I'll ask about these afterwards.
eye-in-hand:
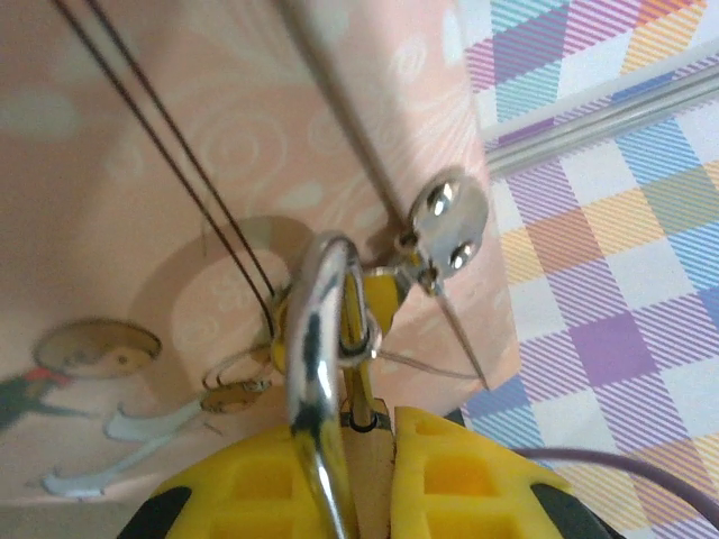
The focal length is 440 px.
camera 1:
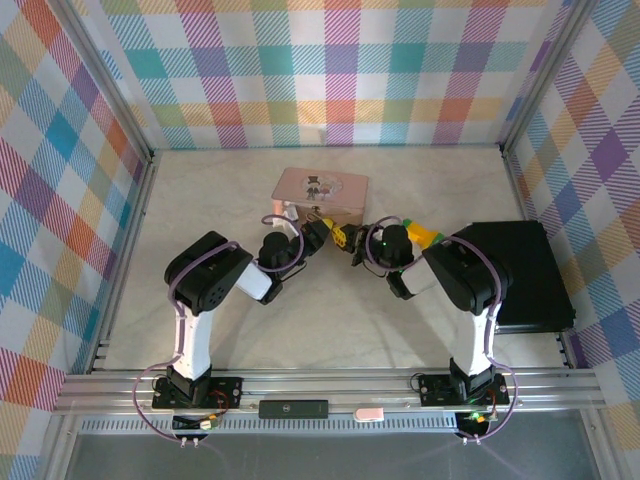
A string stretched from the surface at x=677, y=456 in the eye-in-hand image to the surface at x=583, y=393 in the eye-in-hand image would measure 128 millimeters.
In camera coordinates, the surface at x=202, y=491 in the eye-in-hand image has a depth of 62 millimeters.
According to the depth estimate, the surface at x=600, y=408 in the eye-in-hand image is 611 millimeters from the camera.
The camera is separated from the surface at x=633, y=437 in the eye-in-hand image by 589 millimeters.
